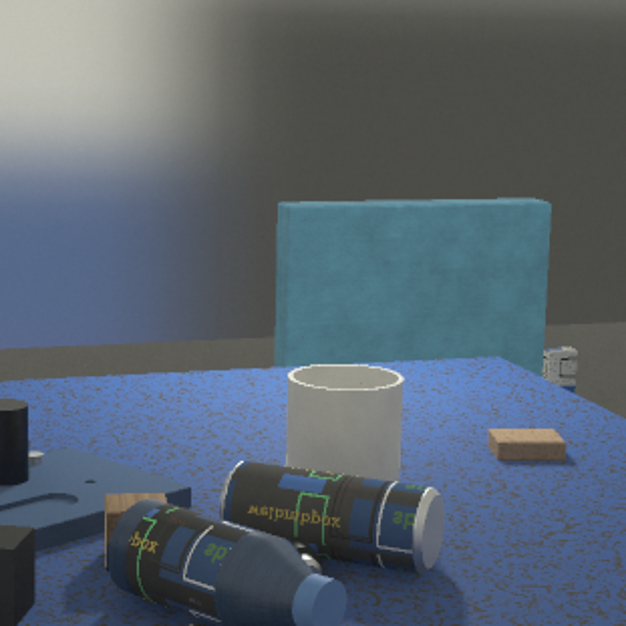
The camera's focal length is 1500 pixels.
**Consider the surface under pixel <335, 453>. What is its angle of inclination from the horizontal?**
90°

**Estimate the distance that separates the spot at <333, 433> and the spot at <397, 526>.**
5 in

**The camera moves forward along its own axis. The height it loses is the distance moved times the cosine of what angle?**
79°

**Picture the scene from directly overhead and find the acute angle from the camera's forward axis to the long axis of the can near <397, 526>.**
68°

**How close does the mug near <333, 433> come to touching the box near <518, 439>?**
4 in

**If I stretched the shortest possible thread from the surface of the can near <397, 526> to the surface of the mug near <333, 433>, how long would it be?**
2 in

